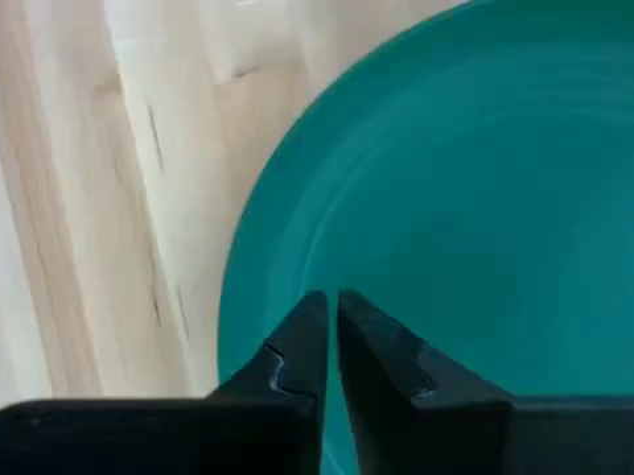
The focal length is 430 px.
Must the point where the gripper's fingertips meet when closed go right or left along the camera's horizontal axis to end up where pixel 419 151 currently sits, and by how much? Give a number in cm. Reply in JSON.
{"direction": "right", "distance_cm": 3.2}

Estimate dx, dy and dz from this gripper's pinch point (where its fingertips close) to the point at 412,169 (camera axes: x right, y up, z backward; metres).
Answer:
(0.030, 0.043, -0.055)

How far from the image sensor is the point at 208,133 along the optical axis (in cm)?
19.4

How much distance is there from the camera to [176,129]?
0.644 feet

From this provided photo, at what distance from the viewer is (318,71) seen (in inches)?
7.42

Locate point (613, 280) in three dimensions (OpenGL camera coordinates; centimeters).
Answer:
(11.0, -1.6, -16.2)

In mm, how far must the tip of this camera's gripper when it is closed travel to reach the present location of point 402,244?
66

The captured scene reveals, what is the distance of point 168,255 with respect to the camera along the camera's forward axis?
194mm

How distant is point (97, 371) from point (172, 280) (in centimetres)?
5.6

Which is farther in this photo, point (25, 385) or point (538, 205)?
point (25, 385)

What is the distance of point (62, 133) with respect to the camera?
0.203 meters

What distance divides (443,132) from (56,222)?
18.1cm

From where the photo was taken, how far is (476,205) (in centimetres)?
16.6

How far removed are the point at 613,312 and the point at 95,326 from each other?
0.713ft

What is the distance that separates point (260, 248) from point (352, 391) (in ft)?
0.291

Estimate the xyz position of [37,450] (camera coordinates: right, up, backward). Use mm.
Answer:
(-23, -18, -34)

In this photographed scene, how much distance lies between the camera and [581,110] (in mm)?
156

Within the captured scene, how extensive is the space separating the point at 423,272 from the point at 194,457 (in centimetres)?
14.2

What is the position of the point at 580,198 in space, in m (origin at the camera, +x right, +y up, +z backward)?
(0.098, 0.015, -0.162)

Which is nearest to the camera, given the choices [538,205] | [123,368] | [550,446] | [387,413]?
[550,446]

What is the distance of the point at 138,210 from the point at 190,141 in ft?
0.133

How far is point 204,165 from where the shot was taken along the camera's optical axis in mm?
194

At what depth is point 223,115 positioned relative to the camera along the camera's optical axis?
194mm

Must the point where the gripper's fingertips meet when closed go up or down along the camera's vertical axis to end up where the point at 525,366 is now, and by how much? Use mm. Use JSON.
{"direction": "down", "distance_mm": 32}

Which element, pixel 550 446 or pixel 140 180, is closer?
pixel 550 446

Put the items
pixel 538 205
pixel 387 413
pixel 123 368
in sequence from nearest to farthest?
1. pixel 387 413
2. pixel 538 205
3. pixel 123 368
